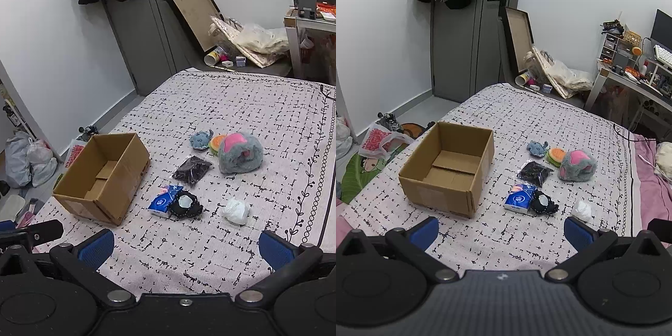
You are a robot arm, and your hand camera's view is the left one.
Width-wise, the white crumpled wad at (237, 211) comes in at 2 inches.
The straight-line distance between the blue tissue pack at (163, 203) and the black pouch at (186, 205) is 2 inches.
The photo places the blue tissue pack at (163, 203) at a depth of 18 inches.
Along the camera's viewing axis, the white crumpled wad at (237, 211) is 15 inches out.
